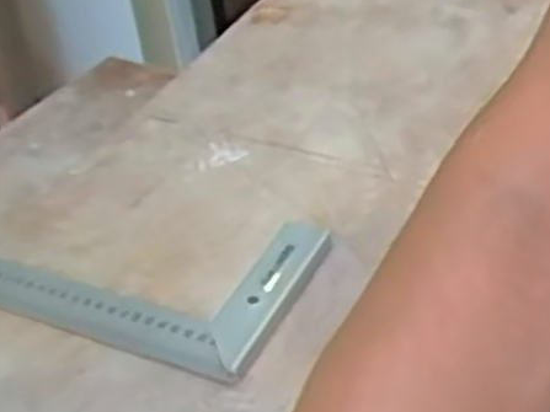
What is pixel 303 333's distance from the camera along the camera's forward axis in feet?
1.874

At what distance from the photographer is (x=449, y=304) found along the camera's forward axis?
278 millimetres

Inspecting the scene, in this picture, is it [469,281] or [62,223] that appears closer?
[469,281]

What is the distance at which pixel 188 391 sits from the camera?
1.757 feet

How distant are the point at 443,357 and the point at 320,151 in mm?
445

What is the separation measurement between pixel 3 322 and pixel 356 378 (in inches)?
14.28

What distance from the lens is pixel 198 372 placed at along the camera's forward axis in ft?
1.788

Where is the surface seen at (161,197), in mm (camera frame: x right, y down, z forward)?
(-86, -6, 688)

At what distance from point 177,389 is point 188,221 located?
0.526 feet

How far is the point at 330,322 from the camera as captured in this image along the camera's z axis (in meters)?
0.583

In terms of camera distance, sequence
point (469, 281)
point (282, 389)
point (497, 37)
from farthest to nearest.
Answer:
point (497, 37)
point (282, 389)
point (469, 281)

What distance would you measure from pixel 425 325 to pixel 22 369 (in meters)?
0.355

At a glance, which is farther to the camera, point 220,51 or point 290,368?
point 220,51

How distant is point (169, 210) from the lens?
0.676 metres

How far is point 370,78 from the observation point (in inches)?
31.26

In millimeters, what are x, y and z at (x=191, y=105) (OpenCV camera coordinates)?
(-73, -89, 798)

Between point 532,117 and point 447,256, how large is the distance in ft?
0.164

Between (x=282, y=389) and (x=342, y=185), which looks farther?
(x=342, y=185)

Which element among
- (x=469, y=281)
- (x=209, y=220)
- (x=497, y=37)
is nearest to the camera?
(x=469, y=281)

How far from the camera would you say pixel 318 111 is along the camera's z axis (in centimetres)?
75.6

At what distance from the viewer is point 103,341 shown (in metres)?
0.580

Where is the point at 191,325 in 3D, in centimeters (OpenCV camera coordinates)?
(-5.3, 7.5, 56.8)

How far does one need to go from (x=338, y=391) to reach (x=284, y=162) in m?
0.410
